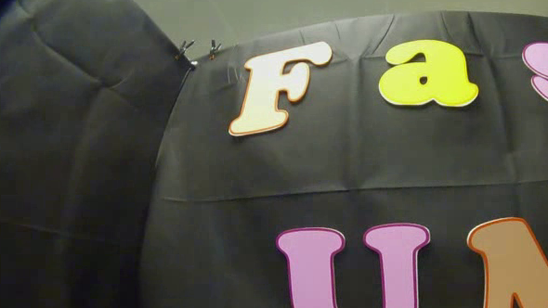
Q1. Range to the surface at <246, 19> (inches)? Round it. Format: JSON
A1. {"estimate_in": 75}

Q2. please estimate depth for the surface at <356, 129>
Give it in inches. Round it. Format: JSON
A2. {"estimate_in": 24}

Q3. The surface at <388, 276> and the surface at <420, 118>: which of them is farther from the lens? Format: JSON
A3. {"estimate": "surface at <420, 118>"}

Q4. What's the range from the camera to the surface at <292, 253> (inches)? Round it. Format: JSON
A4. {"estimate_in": 22}

